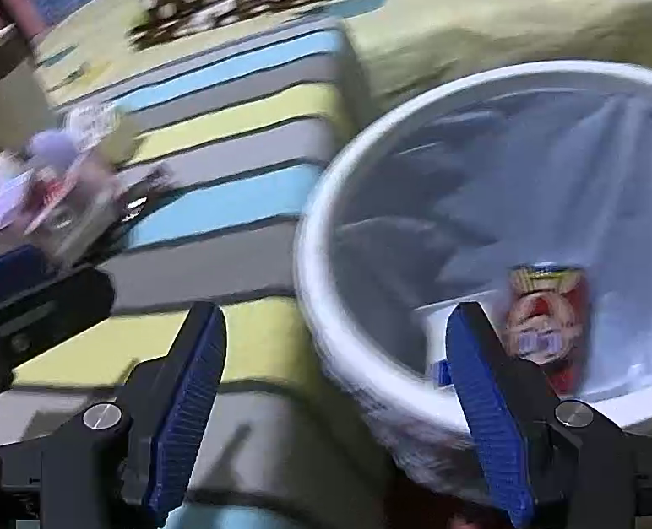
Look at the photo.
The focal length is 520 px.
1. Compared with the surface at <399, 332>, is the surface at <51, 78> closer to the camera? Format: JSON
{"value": false}
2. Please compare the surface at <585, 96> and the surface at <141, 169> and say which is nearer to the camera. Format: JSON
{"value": "surface at <585, 96>"}
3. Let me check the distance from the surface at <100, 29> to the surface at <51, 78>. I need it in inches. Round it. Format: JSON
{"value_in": 9}
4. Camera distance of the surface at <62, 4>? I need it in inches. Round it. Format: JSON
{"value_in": 55}
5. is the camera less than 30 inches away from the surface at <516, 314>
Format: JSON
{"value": true}
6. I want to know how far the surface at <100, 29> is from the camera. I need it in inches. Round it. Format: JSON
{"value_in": 44}
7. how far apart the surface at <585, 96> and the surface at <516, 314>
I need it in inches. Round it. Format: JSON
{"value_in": 6}
